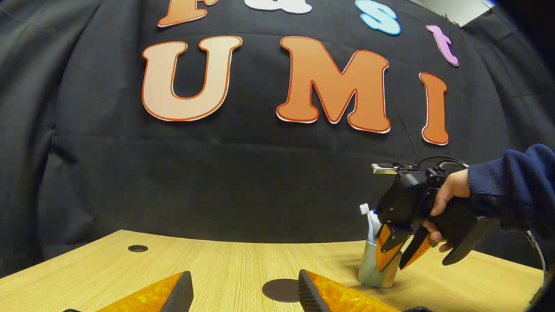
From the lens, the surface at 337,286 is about 10.6 centimeters away.
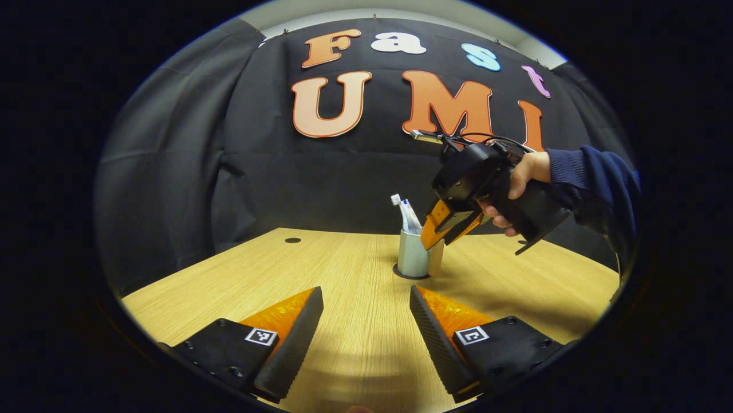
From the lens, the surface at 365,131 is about 60.6 centimeters away.
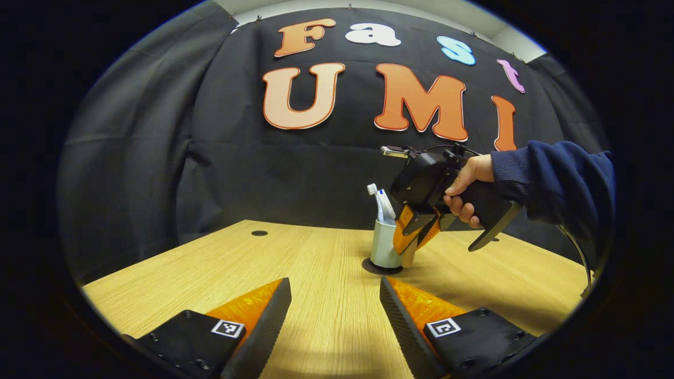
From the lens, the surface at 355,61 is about 57.8 centimeters away.
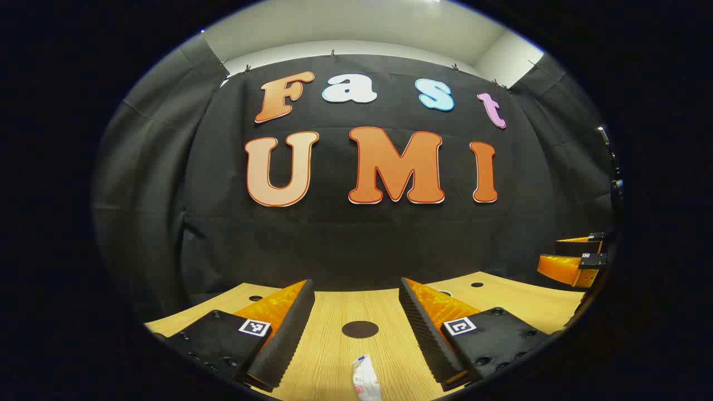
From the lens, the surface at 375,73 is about 56.8 centimeters away.
